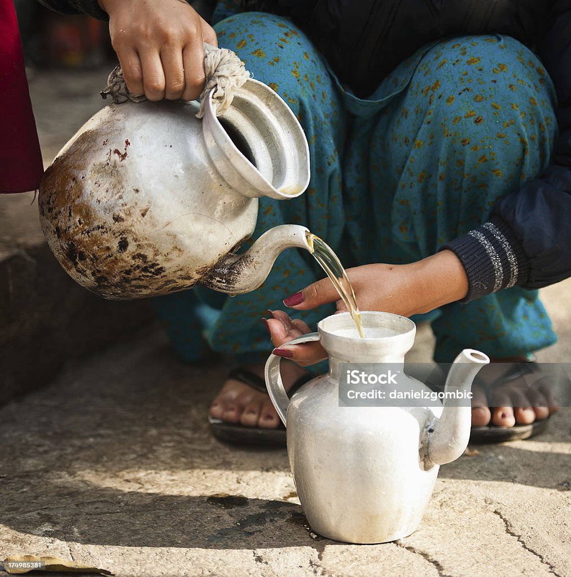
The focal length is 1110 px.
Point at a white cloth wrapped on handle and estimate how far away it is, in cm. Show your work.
Pixel: (215, 74)
Edges: (100, 92), (248, 74)
Apparent size = √((248 - 100)² + (92 - 74)²) = 149 px
Actual size ≈ 13.1 cm
Distance from the camera = focal length · actual size / apparent size = 1110 · 13.1 / 149 = 97.6 cm
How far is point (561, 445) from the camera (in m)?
1.182
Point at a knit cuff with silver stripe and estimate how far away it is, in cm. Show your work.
Pixel: (491, 258)
Edges: (475, 229), (505, 287)
Apparent size = √((505 - 475)² + (287 - 229)²) = 65 px
Actual size ≈ 6.5 cm
Distance from the camera = focal length · actual size / apparent size = 1110 · 6.5 / 65 = 111.0 cm
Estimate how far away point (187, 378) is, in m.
1.402
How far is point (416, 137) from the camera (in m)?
1.149
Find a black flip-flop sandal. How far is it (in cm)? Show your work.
Pixel: (252, 432)
Edges: (231, 442), (304, 374)
Apparent size = √((304 - 231)² + (442 - 374)²) = 100 px
Actual size ≈ 10.7 cm
Distance from the camera = focal length · actual size / apparent size = 1110 · 10.7 / 100 = 118.8 cm
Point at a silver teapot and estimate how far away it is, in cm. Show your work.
Pixel: (173, 194)
Edges: (46, 234), (307, 152)
Apparent size = √((307 - 46)² + (234 - 152)²) = 274 px
Actual size ≈ 24.3 cm
Distance from the camera = focal length · actual size / apparent size = 1110 · 24.3 / 274 = 98.4 cm
